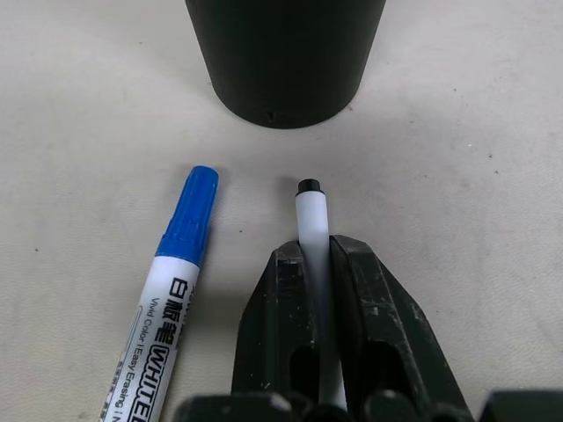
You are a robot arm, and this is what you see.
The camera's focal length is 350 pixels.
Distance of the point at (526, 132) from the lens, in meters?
Approximately 0.130 m.
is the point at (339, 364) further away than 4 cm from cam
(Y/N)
Y.
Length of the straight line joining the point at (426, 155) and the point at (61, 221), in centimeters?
About 12.9 cm.
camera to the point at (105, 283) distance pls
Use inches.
Its depth is about 4.2 in.
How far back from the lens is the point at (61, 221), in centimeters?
The camera is 11.6 cm from the point at (61, 221).
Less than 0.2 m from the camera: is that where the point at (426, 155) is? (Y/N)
Y.
